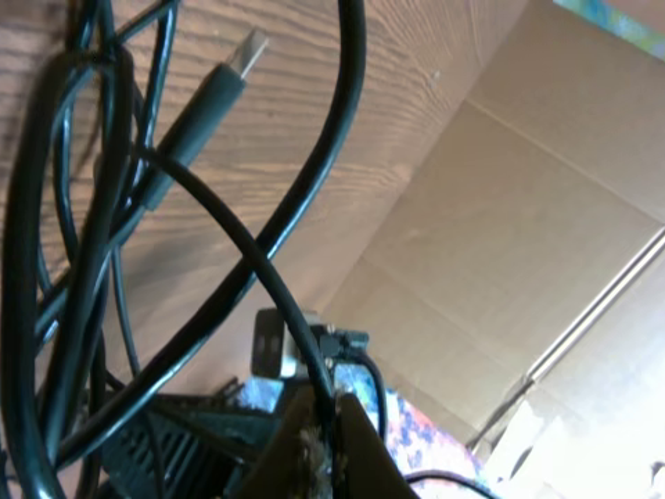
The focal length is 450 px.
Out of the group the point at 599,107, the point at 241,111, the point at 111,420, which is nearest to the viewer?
the point at 111,420

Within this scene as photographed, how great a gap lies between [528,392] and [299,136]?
82.7 centimetres

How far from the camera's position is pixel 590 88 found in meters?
0.795

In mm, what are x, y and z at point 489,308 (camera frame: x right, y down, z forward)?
(320, 120, 914)

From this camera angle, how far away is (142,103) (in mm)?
169

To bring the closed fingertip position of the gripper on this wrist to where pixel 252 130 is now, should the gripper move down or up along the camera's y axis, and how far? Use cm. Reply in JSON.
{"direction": "up", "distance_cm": 10.4}

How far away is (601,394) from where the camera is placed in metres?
0.881

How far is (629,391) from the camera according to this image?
0.865 meters

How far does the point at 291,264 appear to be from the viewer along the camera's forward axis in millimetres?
526

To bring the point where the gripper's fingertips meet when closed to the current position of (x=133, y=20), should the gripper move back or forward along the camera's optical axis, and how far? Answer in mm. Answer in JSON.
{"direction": "forward", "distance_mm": 53}

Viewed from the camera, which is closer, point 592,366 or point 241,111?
point 241,111

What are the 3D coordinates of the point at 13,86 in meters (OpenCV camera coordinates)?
(-0.094, -0.048, 0.131)

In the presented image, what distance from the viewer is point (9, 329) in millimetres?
79

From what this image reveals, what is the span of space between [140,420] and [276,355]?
0.090 meters

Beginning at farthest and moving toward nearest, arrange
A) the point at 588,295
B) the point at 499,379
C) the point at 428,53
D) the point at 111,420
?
the point at 499,379
the point at 588,295
the point at 428,53
the point at 111,420

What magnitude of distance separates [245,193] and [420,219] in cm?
66.2

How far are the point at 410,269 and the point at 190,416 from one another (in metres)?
0.796

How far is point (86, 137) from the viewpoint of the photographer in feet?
0.543

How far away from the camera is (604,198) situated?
0.816 metres

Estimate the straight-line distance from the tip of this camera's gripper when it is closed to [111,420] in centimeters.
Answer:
5.1

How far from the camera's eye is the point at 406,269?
94.9cm

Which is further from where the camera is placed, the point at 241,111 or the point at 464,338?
the point at 464,338

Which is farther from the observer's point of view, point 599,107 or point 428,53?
point 599,107

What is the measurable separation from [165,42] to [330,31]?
13.2 centimetres

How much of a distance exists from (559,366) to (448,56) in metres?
0.665

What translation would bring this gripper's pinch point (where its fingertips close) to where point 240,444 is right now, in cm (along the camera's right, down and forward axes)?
(-3.7, 4.7, 9.1)

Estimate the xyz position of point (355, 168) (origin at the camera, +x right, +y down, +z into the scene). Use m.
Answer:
(0.025, -0.090, 0.504)
